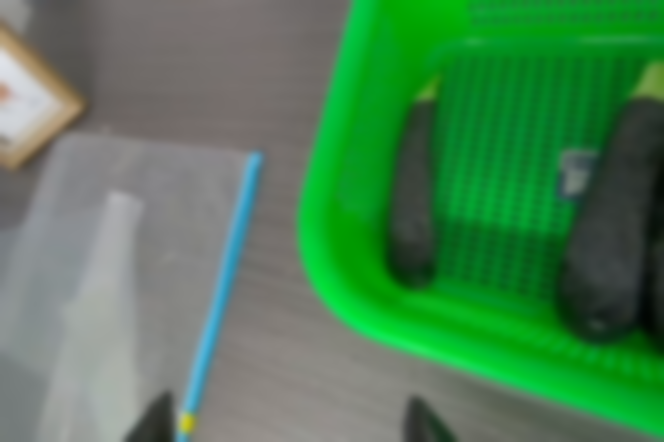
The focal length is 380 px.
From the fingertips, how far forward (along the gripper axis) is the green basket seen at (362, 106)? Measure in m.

0.188 meters

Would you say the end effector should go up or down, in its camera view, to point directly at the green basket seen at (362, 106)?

Up

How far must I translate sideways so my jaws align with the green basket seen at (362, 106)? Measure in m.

Right 0.044 meters

